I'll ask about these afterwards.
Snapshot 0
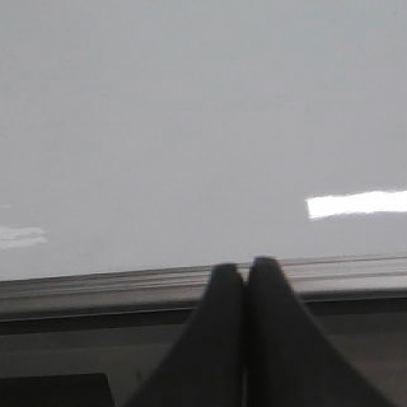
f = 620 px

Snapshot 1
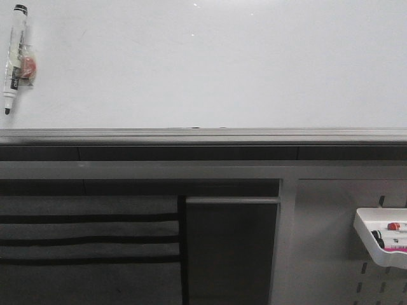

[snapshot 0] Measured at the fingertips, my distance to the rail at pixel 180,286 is 0.216 m.
